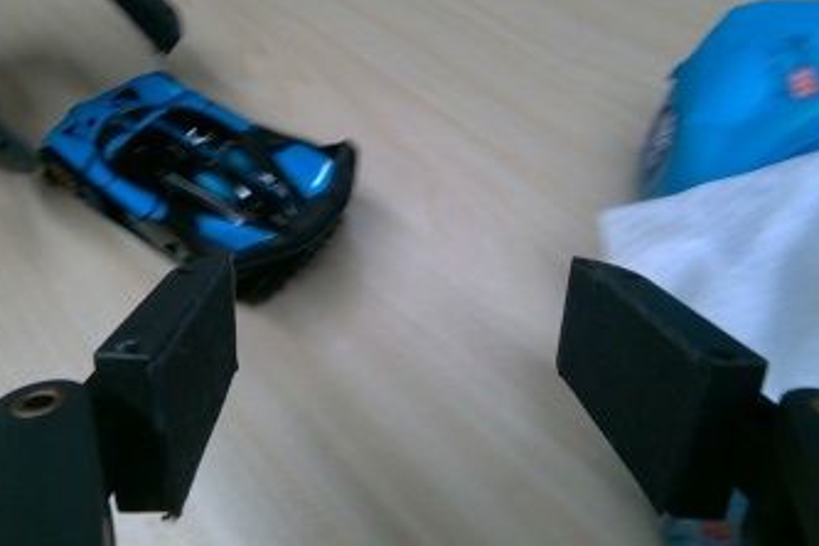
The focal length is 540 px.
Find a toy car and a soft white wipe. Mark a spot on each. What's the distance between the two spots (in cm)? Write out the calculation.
Toy car: pixel (217, 185), depth ~ 19.7 cm
Soft white wipe: pixel (751, 244), depth ~ 13.1 cm
Difference across the image ~ 14.9 cm
Depth difference = 19.7 - 13.1 = 6.6 cm
Straight-line distance = sqrt(difference across the image**2 + depth difference**2) = sqrt(14.9**2 + 6.6**2) = 16.3 cm
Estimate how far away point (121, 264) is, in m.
0.21
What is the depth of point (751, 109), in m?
0.16
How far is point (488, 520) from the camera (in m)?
0.15
